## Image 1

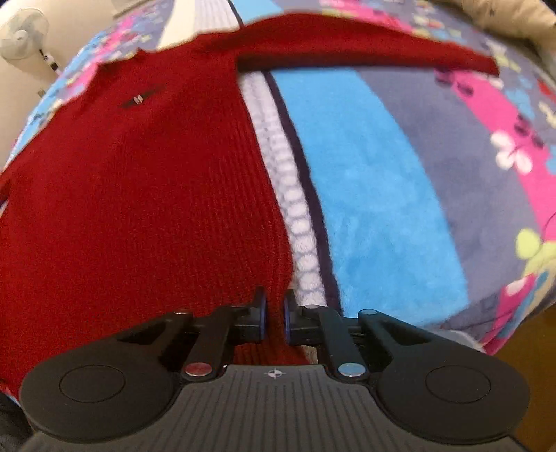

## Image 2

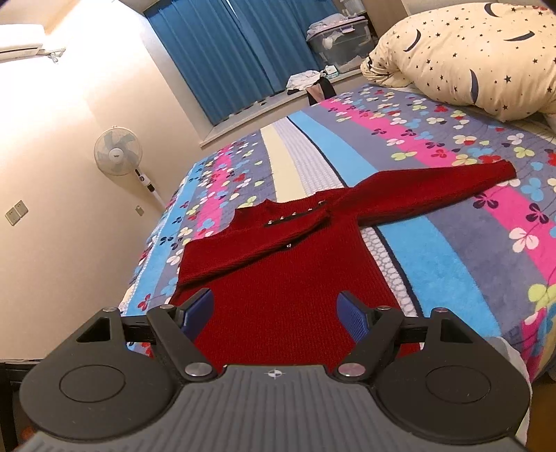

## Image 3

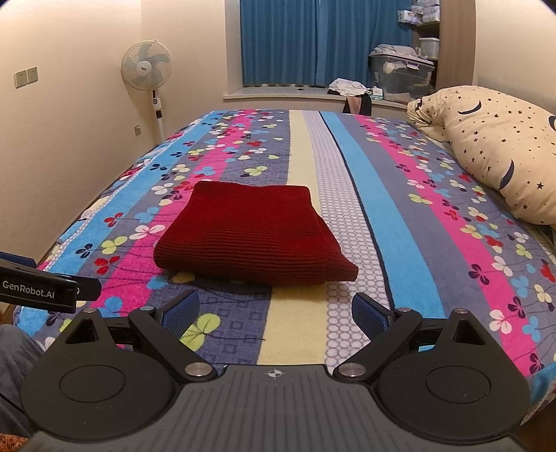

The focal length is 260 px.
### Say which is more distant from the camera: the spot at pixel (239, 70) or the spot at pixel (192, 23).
spot at pixel (239, 70)

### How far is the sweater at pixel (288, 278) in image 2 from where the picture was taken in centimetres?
48.8

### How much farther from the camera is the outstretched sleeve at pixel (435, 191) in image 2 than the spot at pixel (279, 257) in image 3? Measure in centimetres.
7.6

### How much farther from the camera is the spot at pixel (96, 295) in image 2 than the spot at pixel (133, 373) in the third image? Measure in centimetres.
129.6

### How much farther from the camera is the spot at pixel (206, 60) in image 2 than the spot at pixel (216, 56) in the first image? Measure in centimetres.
191.5

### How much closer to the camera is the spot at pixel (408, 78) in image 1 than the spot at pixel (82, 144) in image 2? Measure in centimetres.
136.8

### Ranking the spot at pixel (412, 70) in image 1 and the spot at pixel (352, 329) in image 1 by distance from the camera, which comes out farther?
spot at pixel (412, 70) in image 1

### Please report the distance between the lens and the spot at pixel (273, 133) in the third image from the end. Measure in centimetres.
23.2

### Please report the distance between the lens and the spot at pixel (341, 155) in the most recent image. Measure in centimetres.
92.6

